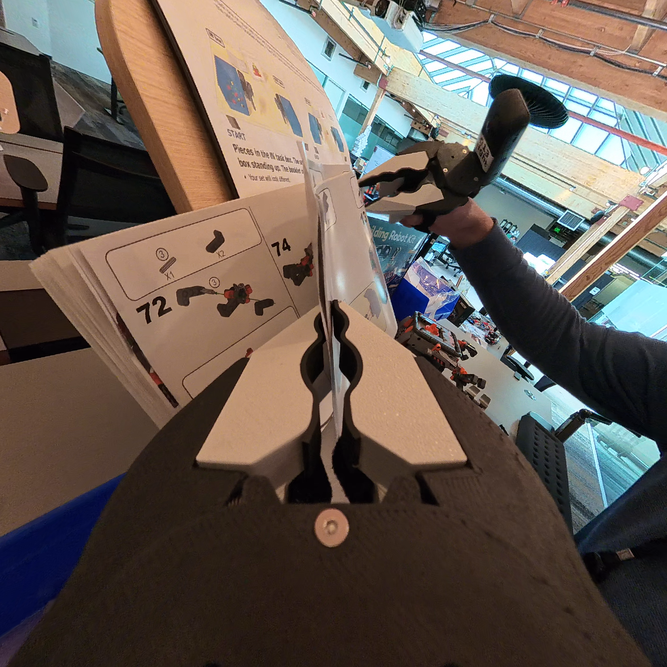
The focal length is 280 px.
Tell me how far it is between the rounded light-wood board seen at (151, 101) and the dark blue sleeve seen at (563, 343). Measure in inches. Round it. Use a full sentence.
The real-world distance between the rounded light-wood board seen at (151, 101) and the dark blue sleeve seen at (563, 343) is approximately 21 inches.
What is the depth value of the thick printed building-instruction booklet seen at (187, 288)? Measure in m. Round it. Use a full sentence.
Looking through the camera, the thick printed building-instruction booklet seen at (187, 288) is about 0.11 meters away.
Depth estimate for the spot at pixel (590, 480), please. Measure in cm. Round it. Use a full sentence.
In camera coordinates, the spot at pixel (590, 480) has a depth of 264 centimeters.
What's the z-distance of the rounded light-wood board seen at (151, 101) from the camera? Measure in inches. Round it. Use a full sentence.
Measured from the camera, the rounded light-wood board seen at (151, 101) is 4 inches away.
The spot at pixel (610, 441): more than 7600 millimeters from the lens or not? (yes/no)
no
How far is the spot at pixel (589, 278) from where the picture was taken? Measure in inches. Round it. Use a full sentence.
The distance from the camera to the spot at pixel (589, 278) is 131 inches.
